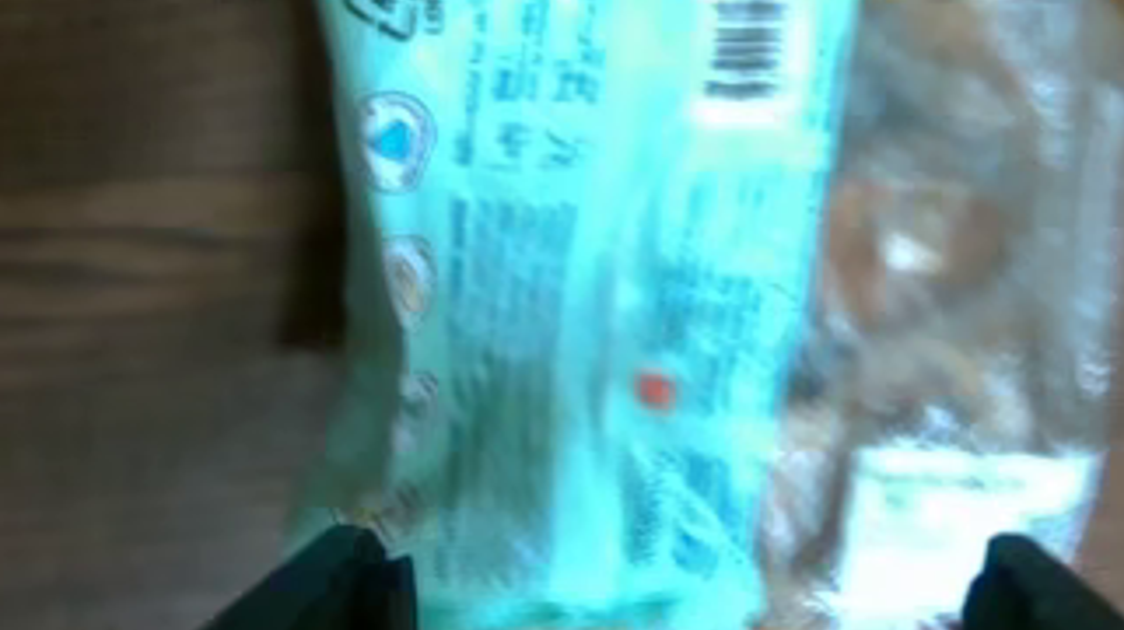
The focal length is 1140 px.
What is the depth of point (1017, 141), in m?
0.185
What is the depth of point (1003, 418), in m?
0.202
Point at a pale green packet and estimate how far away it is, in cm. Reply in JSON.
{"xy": [586, 5], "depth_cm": 14.4}
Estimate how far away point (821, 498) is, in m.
0.199
